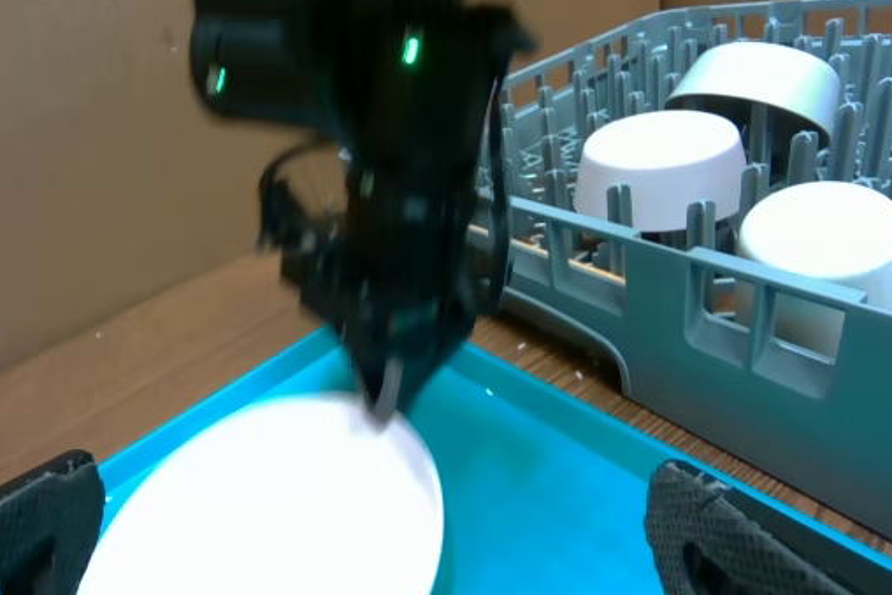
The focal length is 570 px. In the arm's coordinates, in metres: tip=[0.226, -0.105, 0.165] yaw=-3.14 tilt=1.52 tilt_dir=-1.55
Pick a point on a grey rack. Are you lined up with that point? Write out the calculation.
Grey rack: at (826, 420)
Spot straight below the gripper: below the picture
Gap right in the picture ≈ 0.159 m
Gap up in the picture ≈ 0.111 m
Picture right, in the arm's axes = (cos(yaw), sin(yaw)) = (cos(-3.14), sin(-3.14)) = (-1.000, -0.002)
Picture up, in the arm's axes = (-sin(yaw), cos(yaw)) = (0.002, -1.000)
Move = gap right × picture right + gap up × picture up = 0.159 × (-1.000, -0.002) + 0.111 × (0.002, -1.000) = (-0.159, -0.111) m
Target = tip + move = (0.226, -0.105) + (-0.159, -0.111) = (0.067, -0.216) m
Length of the move = √((-0.159)² + (-0.111)²) = 0.194 m
Lined up (within 0.02 m)? 0.194 ≥ 0.02, so no
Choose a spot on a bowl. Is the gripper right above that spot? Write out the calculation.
Bowl: at (669, 153)
Spot straight below the gripper: below the picture
Gap right in the picture ≈ 0.173 m
Gap up in the picture ≈ 0.294 m
Picture right, in the arm's axes = (cos(yaw), sin(yaw)) = (cos(-3.14), sin(-3.14)) = (-1.000, -0.002)
Picture up, in the arm's axes = (-sin(yaw), cos(yaw)) = (0.002, -1.000)
Move = gap right × picture right + gap up × picture up = 0.173 × (-1.000, -0.002) + 0.294 × (0.002, -1.000) = (-0.172, -0.294) m
Target = tip + move = (0.226, -0.105) + (-0.172, -0.294) = (0.054, -0.399) m
Length of the move = √((-0.172)² + (-0.294)²) = 0.341 m
Lined up (within 0.02 m)? 0.341 ≥ 0.02, so no
